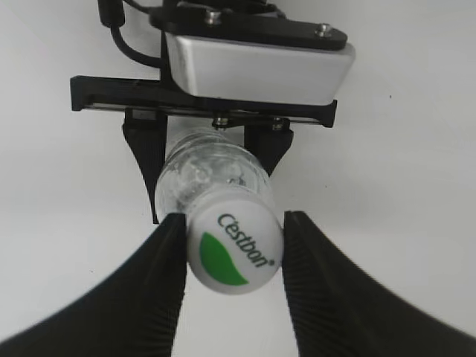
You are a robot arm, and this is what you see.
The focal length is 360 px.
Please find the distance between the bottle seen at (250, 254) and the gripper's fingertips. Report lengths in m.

0.007 m

